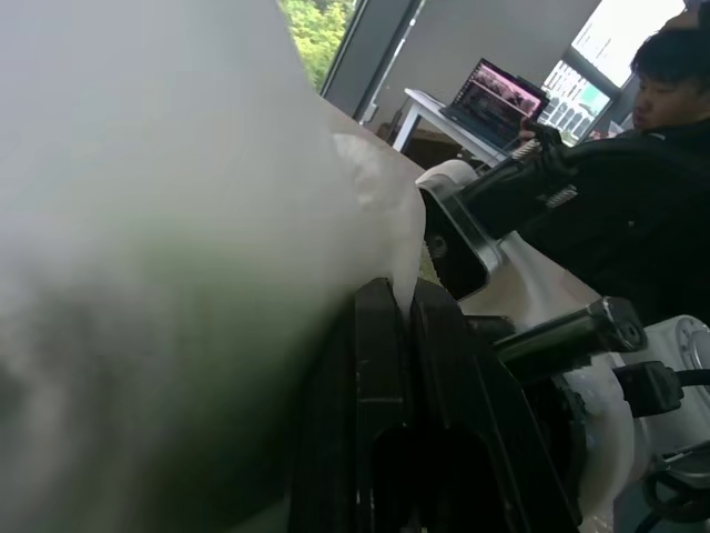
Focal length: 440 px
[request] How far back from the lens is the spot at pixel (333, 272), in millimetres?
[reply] 80 mm
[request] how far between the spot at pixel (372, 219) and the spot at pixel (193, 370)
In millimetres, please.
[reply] 44 mm
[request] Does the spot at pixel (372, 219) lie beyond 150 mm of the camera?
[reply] no
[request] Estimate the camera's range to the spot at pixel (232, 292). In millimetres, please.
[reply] 69 mm
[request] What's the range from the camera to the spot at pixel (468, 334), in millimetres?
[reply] 72 mm
